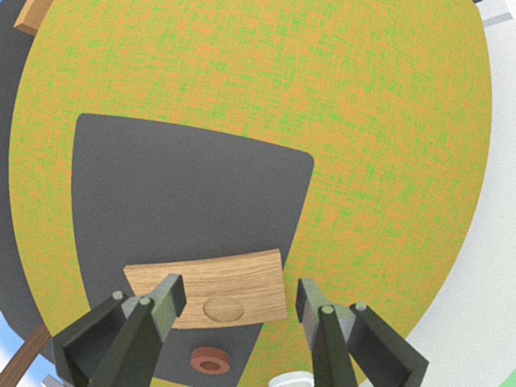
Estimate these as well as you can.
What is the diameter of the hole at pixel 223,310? 1.9 inches
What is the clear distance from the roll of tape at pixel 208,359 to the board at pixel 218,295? 2.3 inches
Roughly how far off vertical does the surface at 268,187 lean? 90 deg
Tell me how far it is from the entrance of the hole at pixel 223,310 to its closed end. 0.2 inches
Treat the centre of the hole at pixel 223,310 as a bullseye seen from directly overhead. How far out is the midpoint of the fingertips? 4.3 inches
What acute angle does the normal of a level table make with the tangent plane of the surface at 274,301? 90 deg
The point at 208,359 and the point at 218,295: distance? 5.0 inches
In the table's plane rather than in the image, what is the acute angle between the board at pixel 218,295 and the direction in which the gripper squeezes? 9 deg
